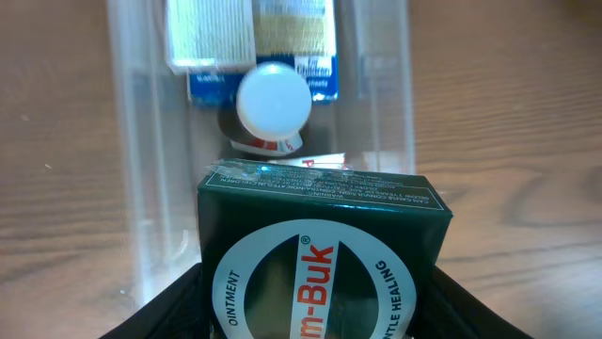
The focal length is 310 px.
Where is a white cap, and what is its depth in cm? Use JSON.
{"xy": [275, 94], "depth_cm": 12.7}
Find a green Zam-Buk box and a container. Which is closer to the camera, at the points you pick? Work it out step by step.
Green Zam-Buk box: pixel (323, 236), depth ≈ 7.0 cm
Container: pixel (174, 141), depth ≈ 22.4 cm
Comparison: 7.0 < 22.4
Answer: green Zam-Buk box
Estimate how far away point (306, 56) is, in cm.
20.6
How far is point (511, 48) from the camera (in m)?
0.27
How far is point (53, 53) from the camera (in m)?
0.21
